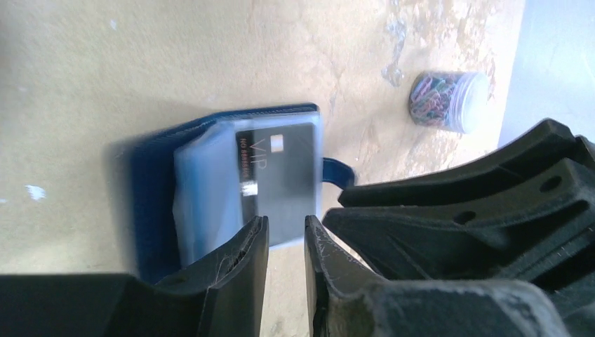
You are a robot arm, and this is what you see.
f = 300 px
In the pointing direction, the distance still to close between the jaws and the black VIP card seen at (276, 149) is 0.062 meters.
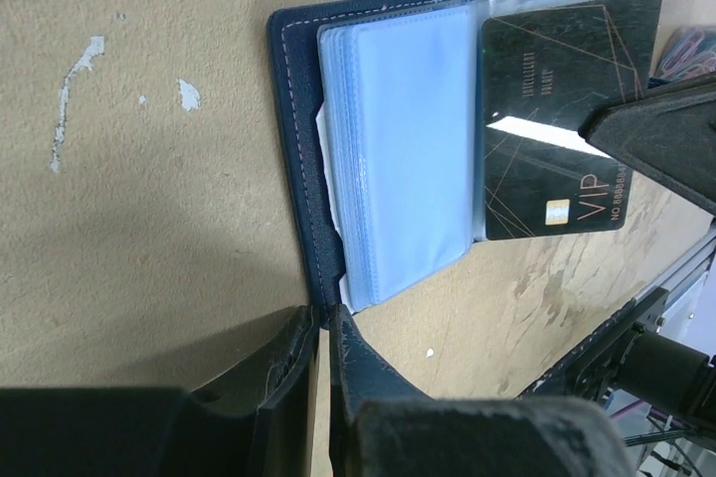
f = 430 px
In the pointing direction, the distance still to close between the jaws and the black VIP card is 0.064 meters.
